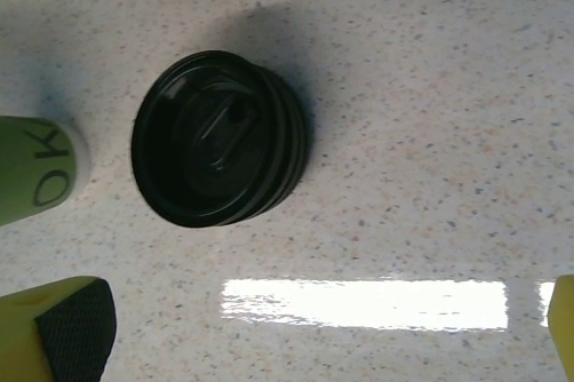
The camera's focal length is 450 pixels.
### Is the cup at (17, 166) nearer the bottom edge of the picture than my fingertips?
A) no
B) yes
A) no

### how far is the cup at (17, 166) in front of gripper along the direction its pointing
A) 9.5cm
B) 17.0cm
B) 17.0cm

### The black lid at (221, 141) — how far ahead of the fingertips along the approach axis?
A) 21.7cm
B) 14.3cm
B) 14.3cm

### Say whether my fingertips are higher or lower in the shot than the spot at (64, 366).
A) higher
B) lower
A) higher

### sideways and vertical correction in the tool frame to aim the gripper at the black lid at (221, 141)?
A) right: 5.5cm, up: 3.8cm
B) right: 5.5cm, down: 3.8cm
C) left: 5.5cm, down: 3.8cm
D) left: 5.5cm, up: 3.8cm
C) left: 5.5cm, down: 3.8cm

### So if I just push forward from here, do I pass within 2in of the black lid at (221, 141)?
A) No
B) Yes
A) No

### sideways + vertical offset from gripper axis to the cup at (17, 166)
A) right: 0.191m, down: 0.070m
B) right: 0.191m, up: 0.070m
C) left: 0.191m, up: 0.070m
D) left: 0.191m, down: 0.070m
D) left: 0.191m, down: 0.070m

